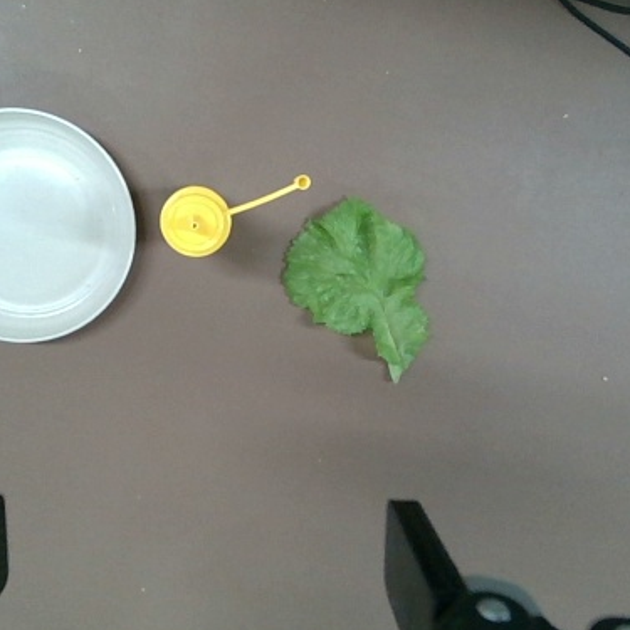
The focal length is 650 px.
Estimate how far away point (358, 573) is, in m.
0.637
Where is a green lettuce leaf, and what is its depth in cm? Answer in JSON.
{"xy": [353, 266], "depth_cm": 57.8}
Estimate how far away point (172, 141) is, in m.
0.569
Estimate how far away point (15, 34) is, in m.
0.551
